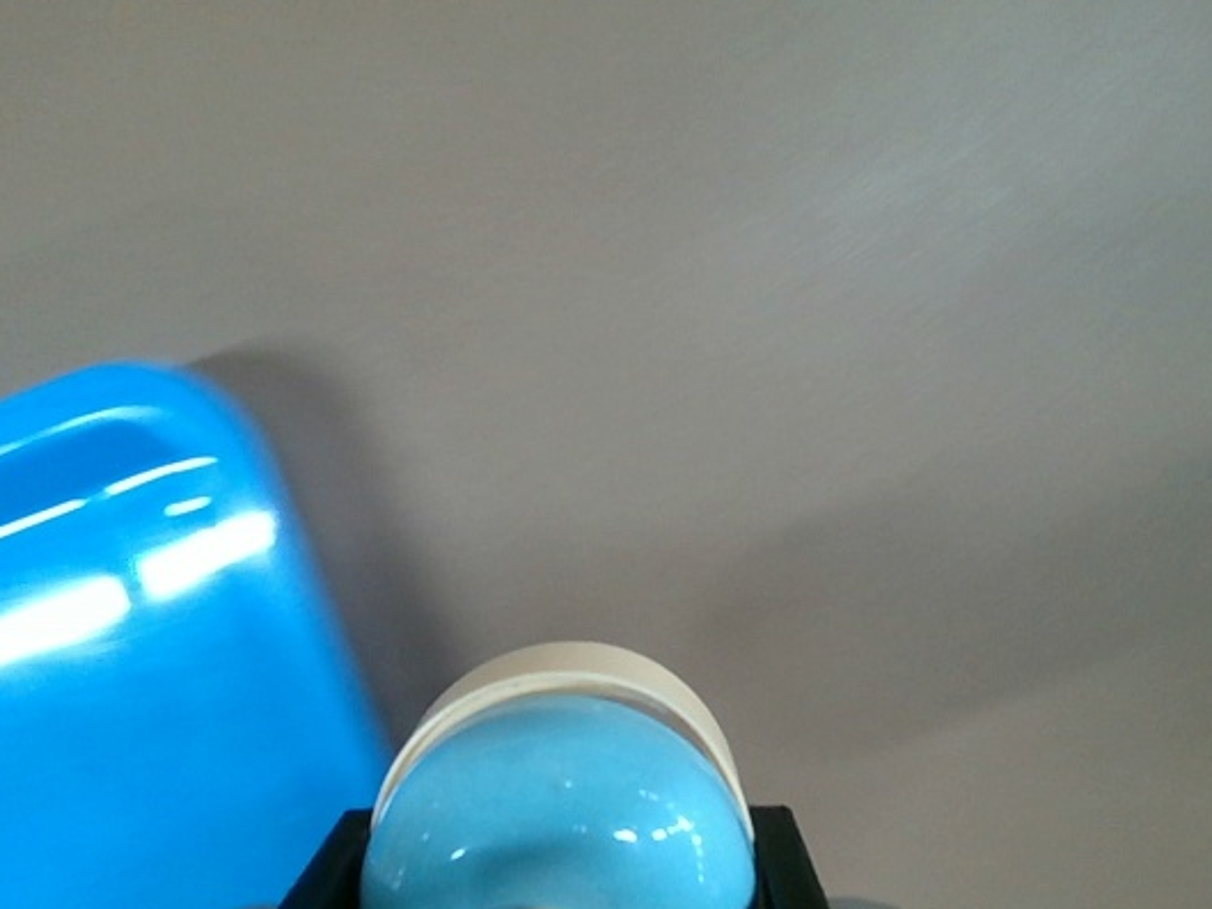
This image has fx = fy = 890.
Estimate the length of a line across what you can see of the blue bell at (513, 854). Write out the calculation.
True span ≈ 5.5 cm
Edge pixels: (367, 854), (754, 854)
Span in pixels = 754 − 367 = 387 px
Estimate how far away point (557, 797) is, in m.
0.116
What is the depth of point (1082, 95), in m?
0.222
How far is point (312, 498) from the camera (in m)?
0.247
